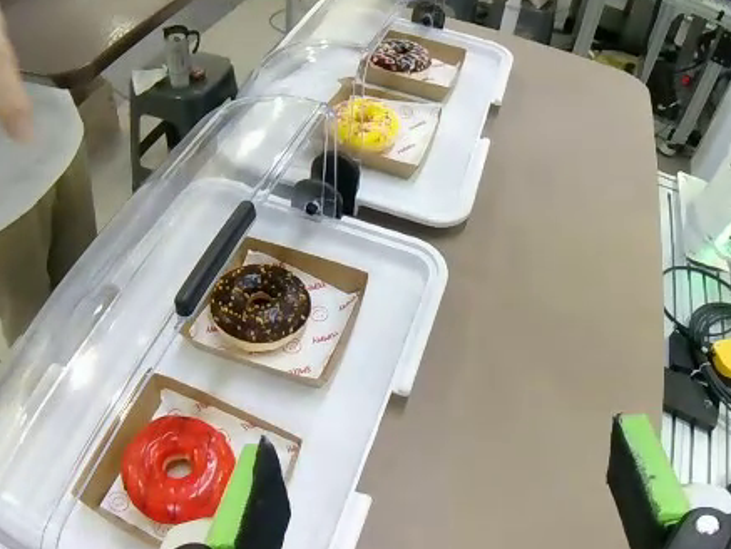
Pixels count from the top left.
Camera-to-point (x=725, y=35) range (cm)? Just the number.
198.5
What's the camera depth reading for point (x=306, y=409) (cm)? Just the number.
51.8
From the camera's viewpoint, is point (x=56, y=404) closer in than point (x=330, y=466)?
yep
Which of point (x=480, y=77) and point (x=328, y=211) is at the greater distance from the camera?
point (x=480, y=77)
